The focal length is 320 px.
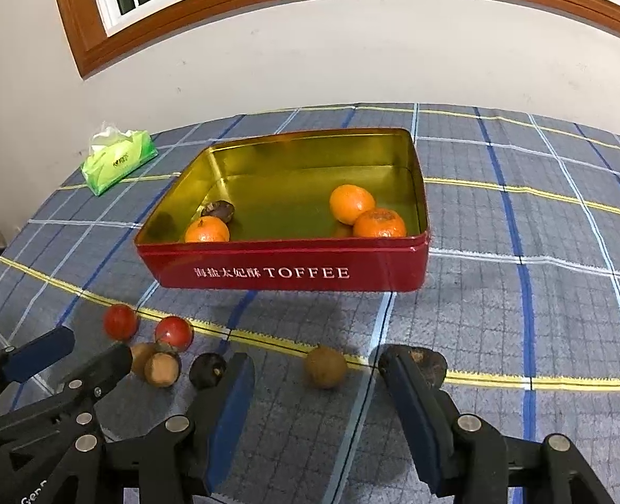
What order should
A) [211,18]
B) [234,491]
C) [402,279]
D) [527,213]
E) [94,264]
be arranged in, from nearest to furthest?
[234,491]
[402,279]
[527,213]
[94,264]
[211,18]

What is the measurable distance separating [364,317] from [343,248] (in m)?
0.050

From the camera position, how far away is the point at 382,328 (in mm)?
206

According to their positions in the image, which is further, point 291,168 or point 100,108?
point 100,108

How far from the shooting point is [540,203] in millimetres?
272

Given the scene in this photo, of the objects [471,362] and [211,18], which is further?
[211,18]

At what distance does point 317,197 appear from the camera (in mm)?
328

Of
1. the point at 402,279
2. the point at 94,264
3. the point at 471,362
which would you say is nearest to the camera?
the point at 471,362

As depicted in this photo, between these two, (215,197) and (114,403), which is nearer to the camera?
(114,403)

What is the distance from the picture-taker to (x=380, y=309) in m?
0.217

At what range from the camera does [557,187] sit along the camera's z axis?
0.288m

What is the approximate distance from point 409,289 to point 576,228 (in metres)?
0.199

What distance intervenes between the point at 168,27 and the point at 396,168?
641 mm

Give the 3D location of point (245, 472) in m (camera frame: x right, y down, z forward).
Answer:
(-0.039, 0.125, 0.151)

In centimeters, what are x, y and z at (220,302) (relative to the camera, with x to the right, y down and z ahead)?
(-7.0, 3.9, 24.5)

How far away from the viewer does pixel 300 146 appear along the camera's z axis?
349mm

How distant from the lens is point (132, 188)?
44.8 centimetres

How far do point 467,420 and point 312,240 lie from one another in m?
0.151

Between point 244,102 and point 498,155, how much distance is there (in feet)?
1.864

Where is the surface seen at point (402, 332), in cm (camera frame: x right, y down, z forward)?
(6.0, 5.2, 20.1)

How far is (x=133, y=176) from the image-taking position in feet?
1.589

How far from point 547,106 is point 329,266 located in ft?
2.158

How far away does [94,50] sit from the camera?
61.1 cm
